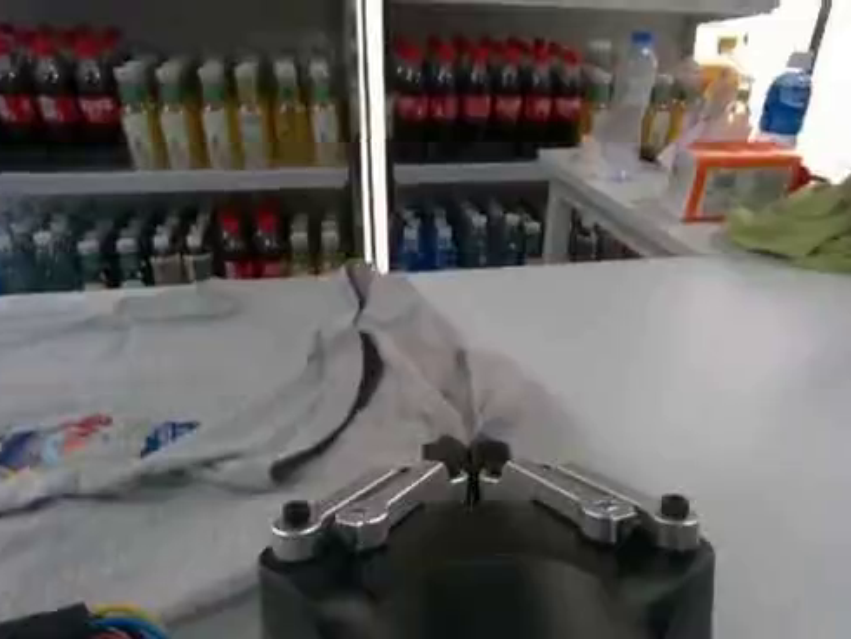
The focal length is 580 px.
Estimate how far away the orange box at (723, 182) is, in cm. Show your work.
True size ≈ 15.9 cm
Edges: (669, 182), (794, 182)
Size in pixels = 794 - 669 = 125 px
Depth = focal length · true size / size in pixels = 580 · 15.9 / 125 = 73.8 cm
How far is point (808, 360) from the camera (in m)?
0.452
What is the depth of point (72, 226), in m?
1.261
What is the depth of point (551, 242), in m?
1.205
